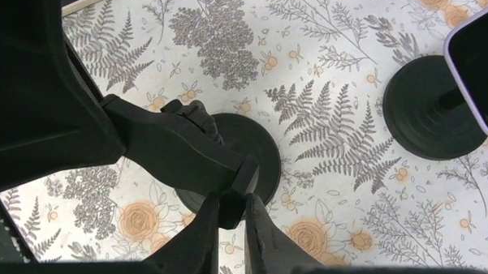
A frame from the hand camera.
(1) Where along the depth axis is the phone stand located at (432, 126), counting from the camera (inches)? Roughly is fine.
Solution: 14
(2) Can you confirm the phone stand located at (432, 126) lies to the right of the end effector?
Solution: Yes.
